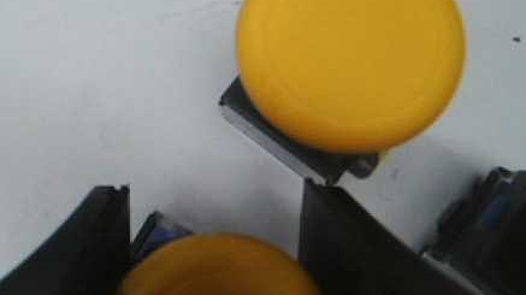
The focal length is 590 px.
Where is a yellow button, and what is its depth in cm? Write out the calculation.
Location: (349, 31)
Opposite edges: (236, 45), (464, 45)
Size in the image = 464 - 236 = 228 px
Actual size: about 3.7 cm
Distance from the camera = focal length * actual size / size in the image = 590 * 3.7 / 228 = 9.6 cm
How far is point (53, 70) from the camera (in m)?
0.17
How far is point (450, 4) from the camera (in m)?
0.10
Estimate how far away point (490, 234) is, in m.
0.13
